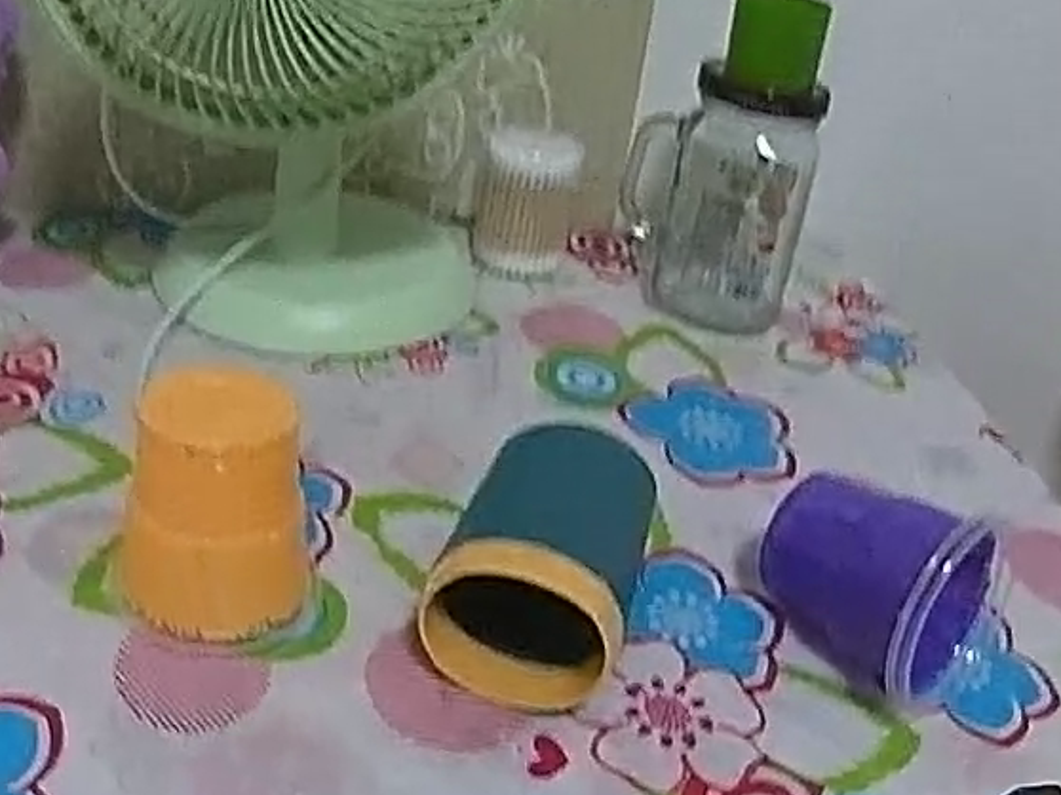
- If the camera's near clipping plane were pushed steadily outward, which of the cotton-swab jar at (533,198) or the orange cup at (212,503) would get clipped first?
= the orange cup
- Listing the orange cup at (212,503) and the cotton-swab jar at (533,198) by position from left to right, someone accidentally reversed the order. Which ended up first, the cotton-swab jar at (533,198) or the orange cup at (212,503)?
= the cotton-swab jar
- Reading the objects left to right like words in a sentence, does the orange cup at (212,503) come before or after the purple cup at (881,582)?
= before
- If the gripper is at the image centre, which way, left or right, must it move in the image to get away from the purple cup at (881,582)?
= left
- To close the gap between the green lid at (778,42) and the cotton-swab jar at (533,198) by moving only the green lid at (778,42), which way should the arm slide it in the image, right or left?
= left
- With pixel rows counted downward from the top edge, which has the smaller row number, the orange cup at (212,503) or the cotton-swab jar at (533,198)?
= the cotton-swab jar
